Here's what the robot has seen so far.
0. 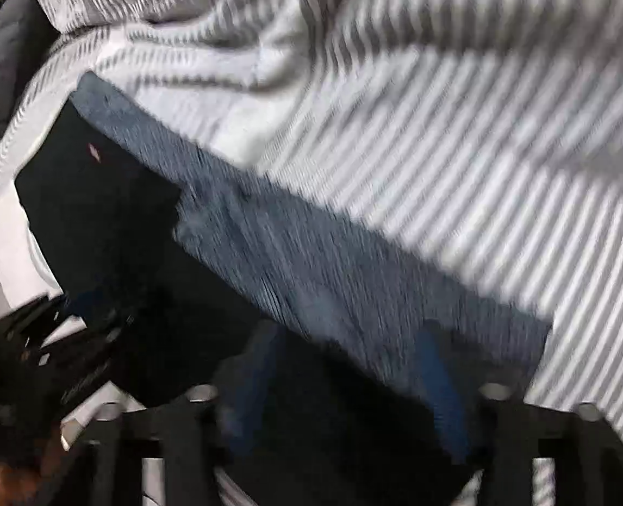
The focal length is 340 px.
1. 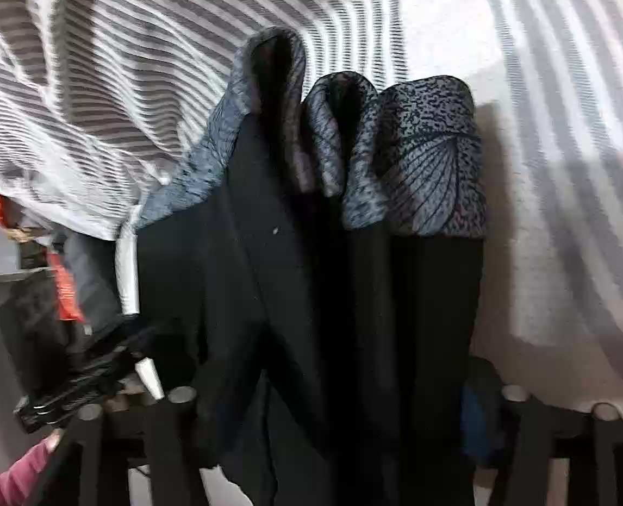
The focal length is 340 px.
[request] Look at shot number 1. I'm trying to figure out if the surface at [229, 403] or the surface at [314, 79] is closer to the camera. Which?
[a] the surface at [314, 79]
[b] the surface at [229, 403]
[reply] b
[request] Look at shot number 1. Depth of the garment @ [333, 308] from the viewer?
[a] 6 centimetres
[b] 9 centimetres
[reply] b
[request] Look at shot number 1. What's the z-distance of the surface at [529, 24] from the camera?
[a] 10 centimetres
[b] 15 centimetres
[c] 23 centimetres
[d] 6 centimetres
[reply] a
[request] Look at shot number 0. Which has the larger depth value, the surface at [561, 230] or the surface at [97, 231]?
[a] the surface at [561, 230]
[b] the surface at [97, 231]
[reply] b
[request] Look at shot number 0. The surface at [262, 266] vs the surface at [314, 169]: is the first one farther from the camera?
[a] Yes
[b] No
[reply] b
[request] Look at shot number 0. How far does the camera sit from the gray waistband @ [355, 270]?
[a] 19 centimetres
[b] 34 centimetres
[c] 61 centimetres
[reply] a
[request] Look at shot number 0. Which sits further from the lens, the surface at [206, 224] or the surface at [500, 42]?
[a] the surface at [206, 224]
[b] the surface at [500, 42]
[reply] a
